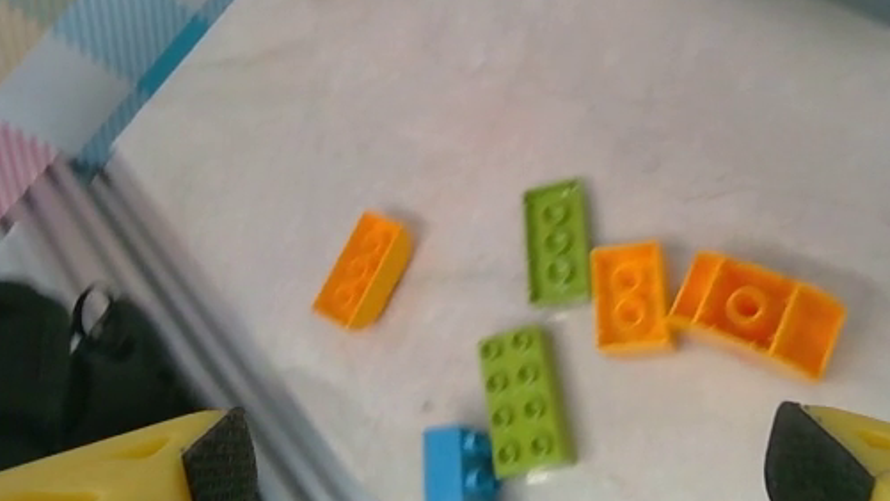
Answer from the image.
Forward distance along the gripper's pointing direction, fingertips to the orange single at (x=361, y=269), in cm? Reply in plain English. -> The remaining forward travel before the fingers are even with the orange single at (x=361, y=269) is 26.5 cm.
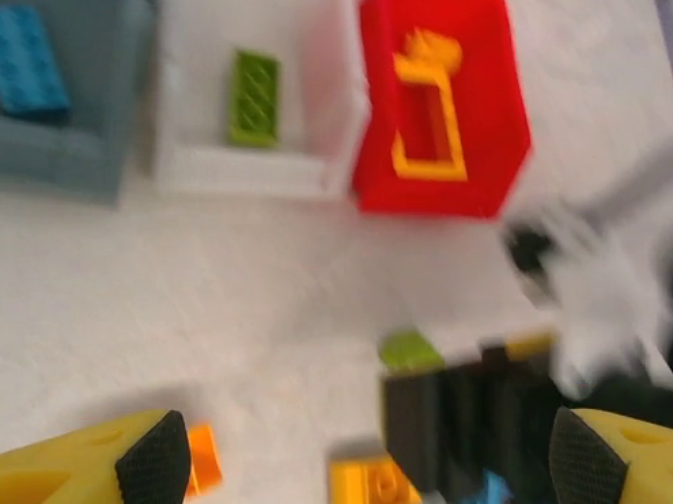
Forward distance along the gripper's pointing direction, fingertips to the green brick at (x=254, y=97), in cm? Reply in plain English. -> The remaining forward travel before the fingers are even with the green brick at (x=254, y=97) is 30.1 cm.
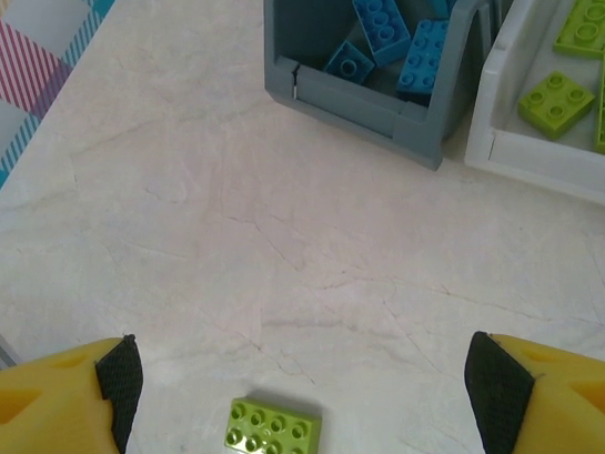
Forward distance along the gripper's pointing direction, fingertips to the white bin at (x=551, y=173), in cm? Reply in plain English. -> The remaining forward travel before the fingers are even with the white bin at (x=551, y=173) is 16.9 cm.
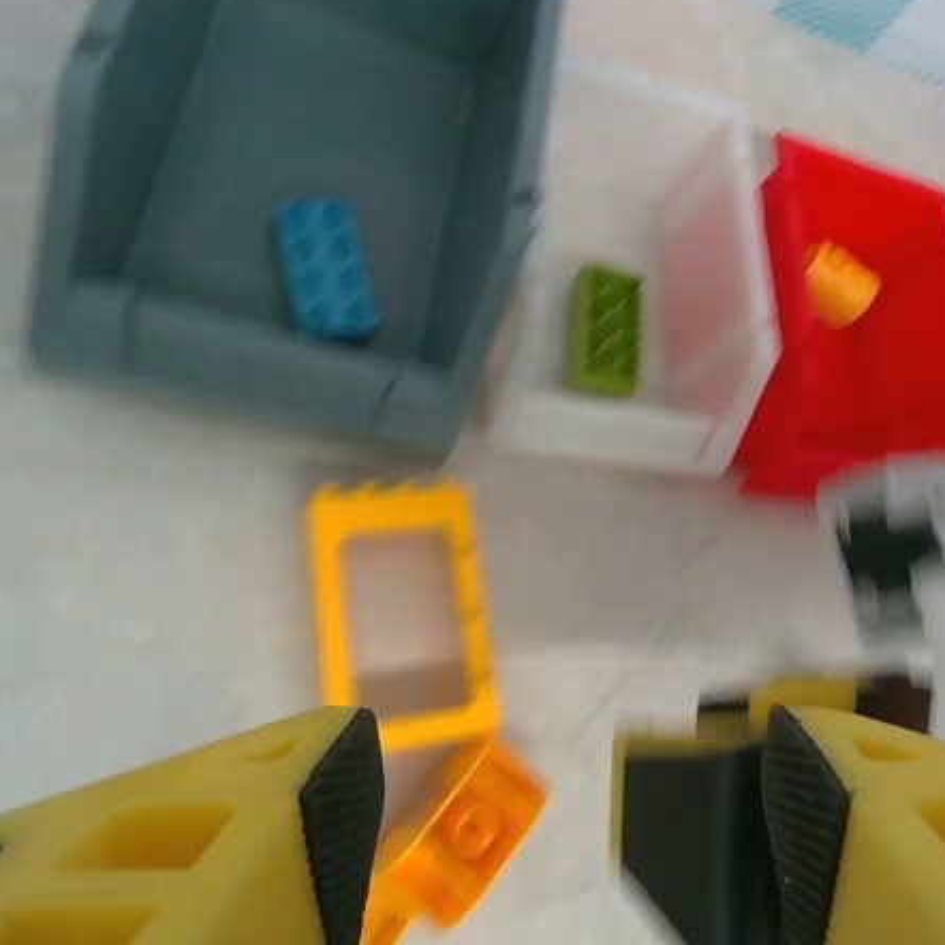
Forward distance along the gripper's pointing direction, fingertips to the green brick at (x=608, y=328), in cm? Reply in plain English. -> The remaining forward travel before the fingers are even with the green brick at (x=608, y=328) is 32.8 cm.
